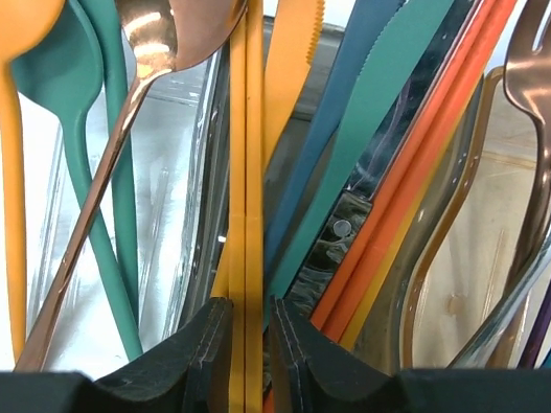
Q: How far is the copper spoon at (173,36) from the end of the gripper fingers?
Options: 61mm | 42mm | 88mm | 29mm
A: 88mm
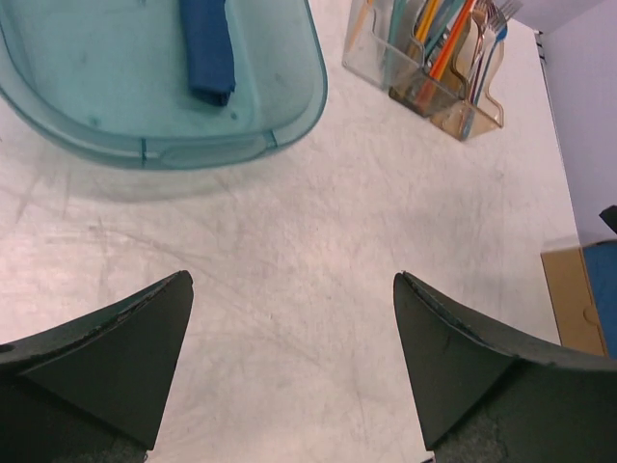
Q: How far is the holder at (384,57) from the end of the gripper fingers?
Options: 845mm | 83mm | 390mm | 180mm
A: 390mm
